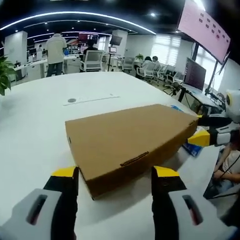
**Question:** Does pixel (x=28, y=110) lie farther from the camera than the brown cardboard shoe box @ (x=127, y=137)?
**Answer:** yep

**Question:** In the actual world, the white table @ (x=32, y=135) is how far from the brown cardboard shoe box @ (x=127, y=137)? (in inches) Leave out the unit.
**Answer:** 12.0

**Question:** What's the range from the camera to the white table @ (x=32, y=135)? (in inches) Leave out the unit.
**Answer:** 9.8

